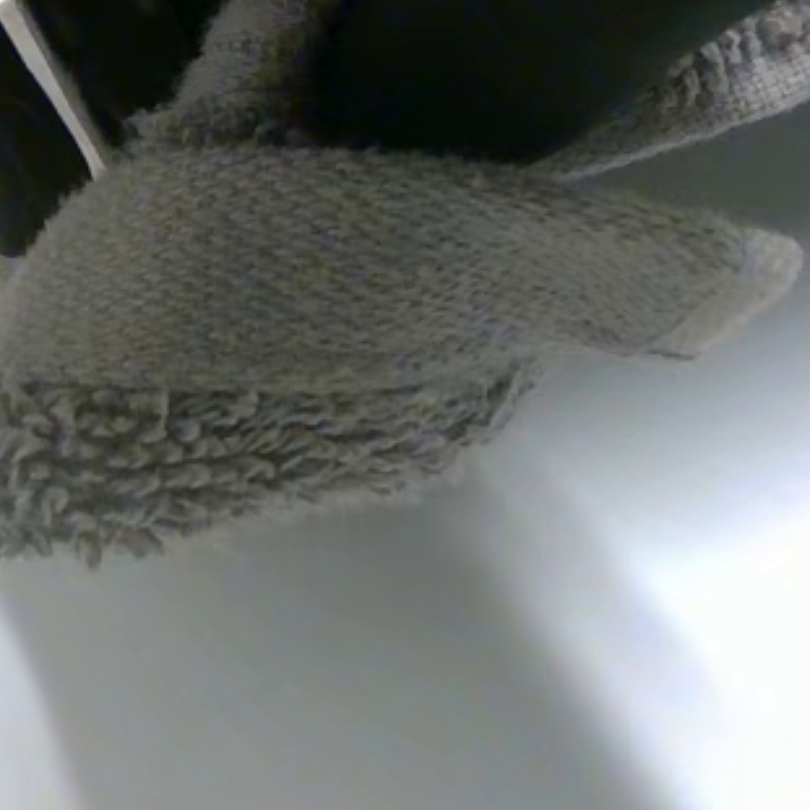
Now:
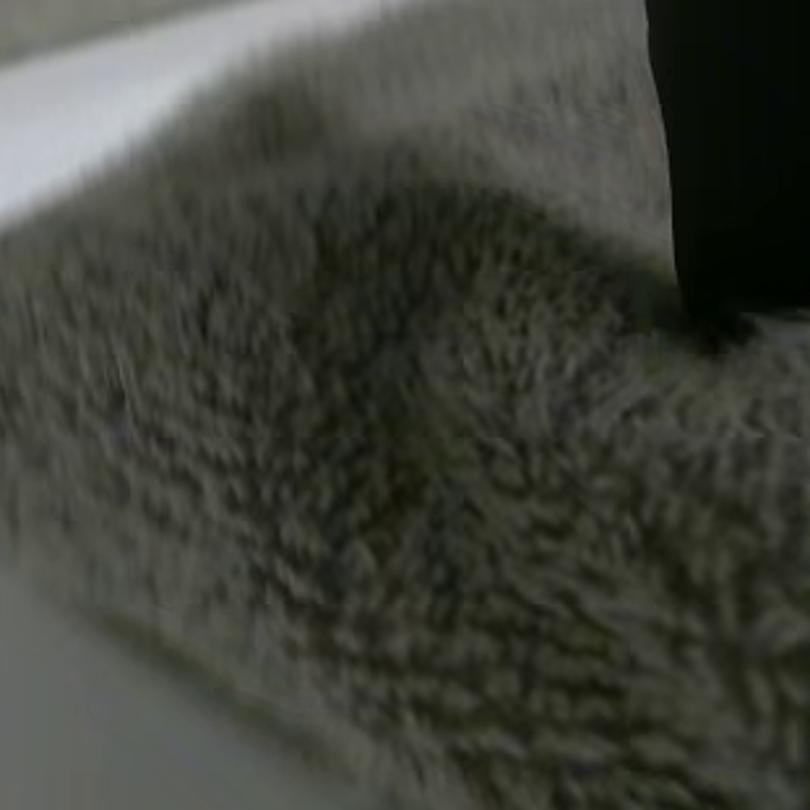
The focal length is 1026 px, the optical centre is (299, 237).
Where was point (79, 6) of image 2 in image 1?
out of view
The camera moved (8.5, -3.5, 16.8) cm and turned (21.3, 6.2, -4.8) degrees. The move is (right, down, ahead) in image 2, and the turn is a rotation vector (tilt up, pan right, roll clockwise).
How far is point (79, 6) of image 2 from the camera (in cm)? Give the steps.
Same point in image 1: out of view, so can't triangulate
Estimated depth ≈ 64.3 cm
